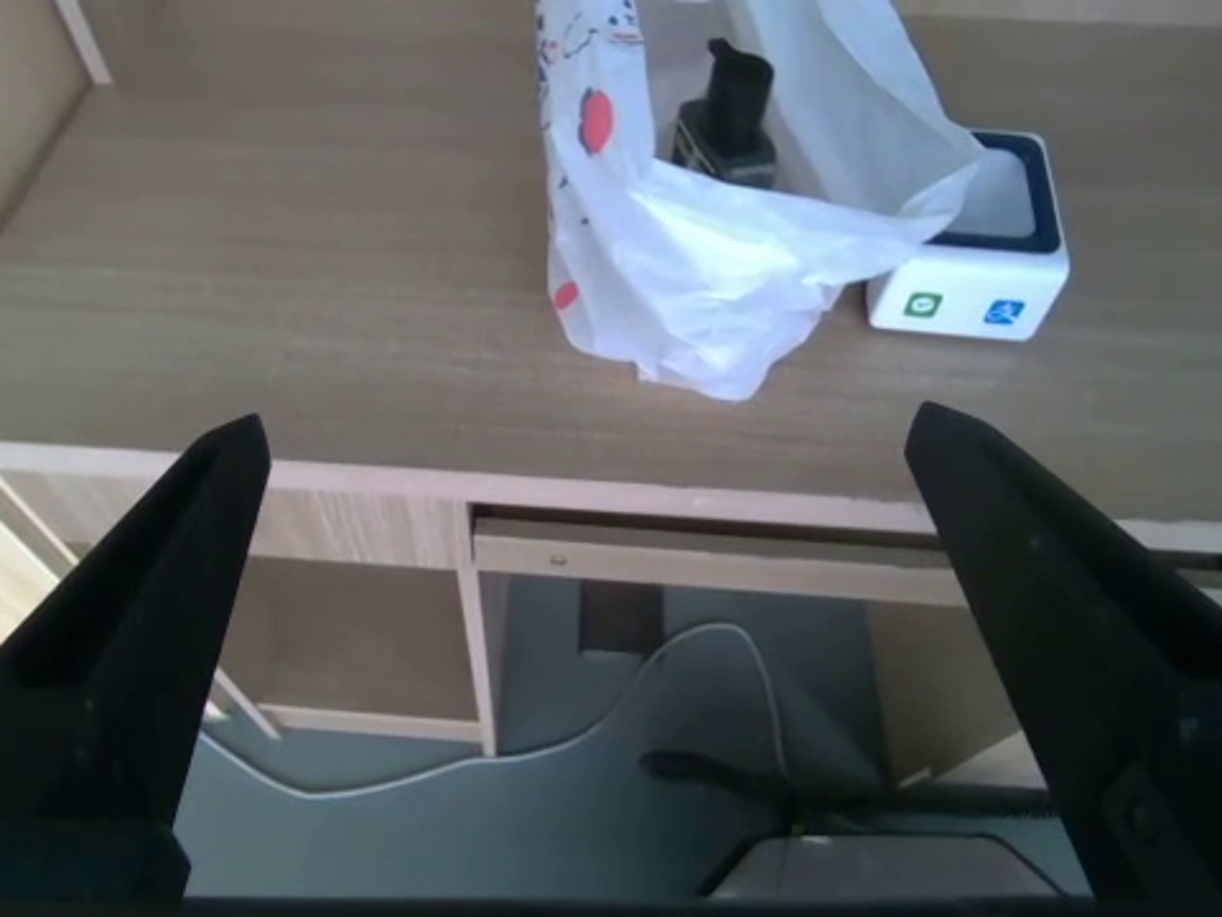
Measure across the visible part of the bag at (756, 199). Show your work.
Actual span ≈ 20.1 cm
Edges: (551, 199), (963, 199)
Span in the image = 963 - 551 = 412 px
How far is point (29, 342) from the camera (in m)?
0.486
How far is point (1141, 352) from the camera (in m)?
0.486
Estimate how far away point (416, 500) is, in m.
0.491
